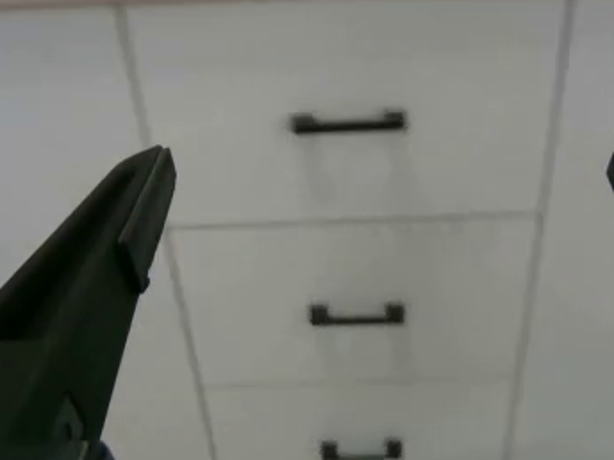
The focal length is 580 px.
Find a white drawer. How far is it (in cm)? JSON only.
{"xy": [445, 416], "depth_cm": 70.6}
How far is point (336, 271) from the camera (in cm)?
60.7
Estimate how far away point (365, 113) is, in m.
0.53
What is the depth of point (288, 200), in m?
0.57
